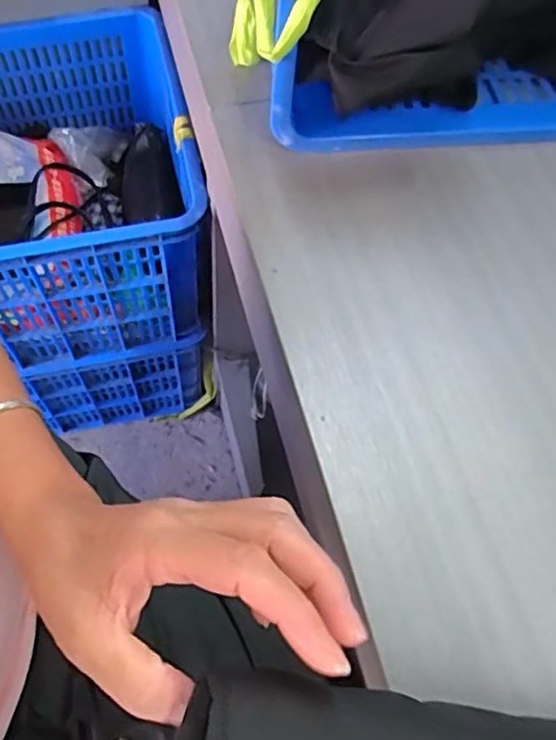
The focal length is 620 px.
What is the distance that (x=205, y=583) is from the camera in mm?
249

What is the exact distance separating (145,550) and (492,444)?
0.293 meters

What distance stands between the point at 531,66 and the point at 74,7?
1.947ft

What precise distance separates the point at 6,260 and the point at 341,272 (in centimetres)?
38.8

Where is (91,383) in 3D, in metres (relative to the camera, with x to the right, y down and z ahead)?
(-0.316, 0.022, 1.014)

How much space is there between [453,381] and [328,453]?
11.1 cm

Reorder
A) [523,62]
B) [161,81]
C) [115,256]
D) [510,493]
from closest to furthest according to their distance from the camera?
[510,493] < [523,62] < [115,256] < [161,81]

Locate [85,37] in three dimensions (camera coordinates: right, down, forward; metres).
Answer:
(-0.278, -0.482, 0.820)

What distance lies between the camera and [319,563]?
0.843 feet

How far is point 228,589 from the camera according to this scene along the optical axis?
9.68 inches

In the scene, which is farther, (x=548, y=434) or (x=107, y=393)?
(x=107, y=393)

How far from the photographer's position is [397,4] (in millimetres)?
430

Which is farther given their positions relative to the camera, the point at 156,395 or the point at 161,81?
the point at 156,395

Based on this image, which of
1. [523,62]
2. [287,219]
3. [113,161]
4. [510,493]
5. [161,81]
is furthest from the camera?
[113,161]

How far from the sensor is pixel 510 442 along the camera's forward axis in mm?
466

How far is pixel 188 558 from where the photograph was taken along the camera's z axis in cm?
24.9

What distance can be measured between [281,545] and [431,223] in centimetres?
36.4

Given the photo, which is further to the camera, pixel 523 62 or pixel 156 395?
pixel 156 395

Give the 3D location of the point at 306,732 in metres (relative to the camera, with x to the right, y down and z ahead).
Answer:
(0.008, 0.129, 0.240)

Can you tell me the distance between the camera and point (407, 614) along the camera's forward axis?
41.3 cm

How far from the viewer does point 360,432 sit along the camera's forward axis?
45.8cm

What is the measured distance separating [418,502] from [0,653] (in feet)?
0.951

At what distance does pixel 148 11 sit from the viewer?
0.805m
